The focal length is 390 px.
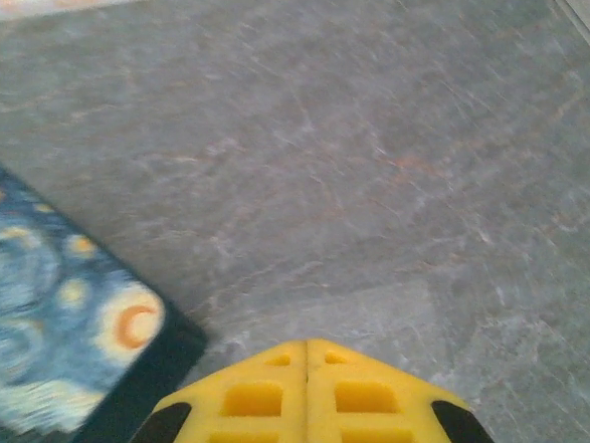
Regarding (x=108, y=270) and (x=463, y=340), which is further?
(x=463, y=340)

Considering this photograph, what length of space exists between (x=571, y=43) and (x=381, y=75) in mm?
183

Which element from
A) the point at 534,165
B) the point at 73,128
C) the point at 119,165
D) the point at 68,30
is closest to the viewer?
the point at 534,165

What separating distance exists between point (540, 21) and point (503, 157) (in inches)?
6.83

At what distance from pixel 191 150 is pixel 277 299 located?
14.5 cm

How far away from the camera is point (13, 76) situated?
1.230ft

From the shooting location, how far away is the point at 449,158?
30.3 cm

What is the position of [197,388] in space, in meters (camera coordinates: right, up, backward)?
(-0.017, -0.030, -0.071)

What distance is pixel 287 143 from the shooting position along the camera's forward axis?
32.0 cm

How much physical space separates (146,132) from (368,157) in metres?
0.188

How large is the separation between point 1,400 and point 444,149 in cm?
31.1

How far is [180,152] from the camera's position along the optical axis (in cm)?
32.3

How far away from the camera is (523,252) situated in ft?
0.872

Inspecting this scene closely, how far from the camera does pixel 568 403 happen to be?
225 mm

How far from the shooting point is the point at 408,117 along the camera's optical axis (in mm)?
323

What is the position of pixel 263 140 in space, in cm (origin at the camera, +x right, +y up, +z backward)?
(-2.5, 6.7, -32.3)

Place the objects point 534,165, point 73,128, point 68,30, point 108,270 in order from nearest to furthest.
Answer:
point 108,270 → point 534,165 → point 73,128 → point 68,30

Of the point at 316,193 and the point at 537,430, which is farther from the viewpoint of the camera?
the point at 316,193

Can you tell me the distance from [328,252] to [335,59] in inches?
7.51

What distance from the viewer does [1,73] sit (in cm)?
37.7

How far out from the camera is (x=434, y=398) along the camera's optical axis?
0.065 meters

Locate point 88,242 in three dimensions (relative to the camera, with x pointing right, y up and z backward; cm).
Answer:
(-10.7, -1.1, -20.7)
